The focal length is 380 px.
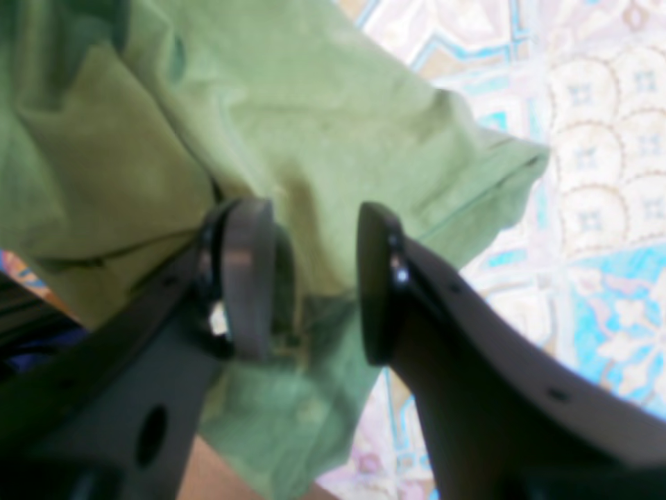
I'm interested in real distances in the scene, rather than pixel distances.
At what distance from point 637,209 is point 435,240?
104mm

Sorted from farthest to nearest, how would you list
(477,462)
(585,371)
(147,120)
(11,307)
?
(11,307) → (585,371) → (147,120) → (477,462)

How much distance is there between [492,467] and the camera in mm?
64

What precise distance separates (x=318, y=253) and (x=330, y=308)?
0.029 metres

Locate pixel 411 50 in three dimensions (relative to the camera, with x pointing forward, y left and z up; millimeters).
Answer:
(170, -34, 88)

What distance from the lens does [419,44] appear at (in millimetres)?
170

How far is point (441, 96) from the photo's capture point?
0.155 metres

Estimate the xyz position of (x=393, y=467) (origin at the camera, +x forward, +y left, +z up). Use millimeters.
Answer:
(190, -29, -107)

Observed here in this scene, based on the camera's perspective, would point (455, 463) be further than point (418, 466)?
No

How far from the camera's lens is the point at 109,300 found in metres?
0.147

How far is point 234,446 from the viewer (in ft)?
0.577

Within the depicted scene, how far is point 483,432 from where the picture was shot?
0.214 ft

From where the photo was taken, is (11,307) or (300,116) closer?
(300,116)

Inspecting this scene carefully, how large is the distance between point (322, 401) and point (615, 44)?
0.207m

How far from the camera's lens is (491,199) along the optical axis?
0.156 metres

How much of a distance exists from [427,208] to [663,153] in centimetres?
12.0

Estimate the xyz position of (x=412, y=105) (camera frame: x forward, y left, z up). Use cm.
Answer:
(15.2, -3.1, 5.7)

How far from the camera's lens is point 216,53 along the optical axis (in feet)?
0.486

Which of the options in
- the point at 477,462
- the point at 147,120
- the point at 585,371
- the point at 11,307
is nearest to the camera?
the point at 477,462

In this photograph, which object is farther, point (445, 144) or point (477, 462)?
point (445, 144)

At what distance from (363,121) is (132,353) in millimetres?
121

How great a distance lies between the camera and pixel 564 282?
18.5 centimetres

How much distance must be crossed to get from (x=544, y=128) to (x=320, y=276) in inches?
4.76
